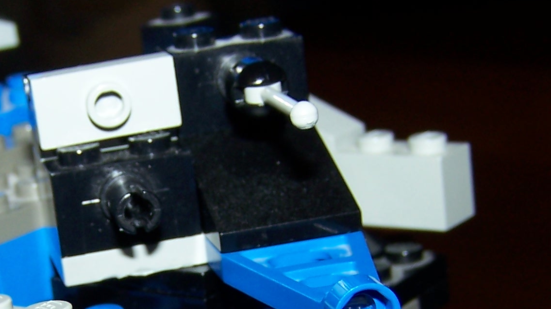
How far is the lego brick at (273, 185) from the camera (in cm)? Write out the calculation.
Endpoints: (202, 221), (350, 192)
Actual size ≈ 1.7 cm
Size in the image = sqrt((350 - 202)^2 + (221 - 192)^2) = 151 px
Focal length ≈ 1440 px
Distance from the camera = focal length * actual size / size in the image = 1440 * 1.7 / 151 = 16.2 cm
